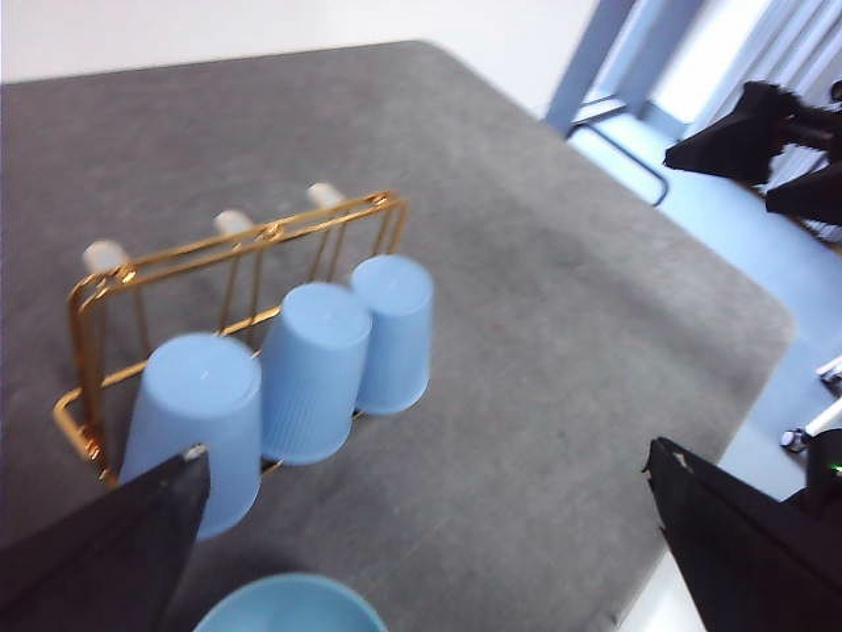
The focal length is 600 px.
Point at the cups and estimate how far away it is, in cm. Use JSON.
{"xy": [315, 369], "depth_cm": 36.2}
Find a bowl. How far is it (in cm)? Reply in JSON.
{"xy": [290, 606], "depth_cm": 36.1}
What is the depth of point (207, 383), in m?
0.308
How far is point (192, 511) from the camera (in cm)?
11.5
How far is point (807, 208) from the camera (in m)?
0.365
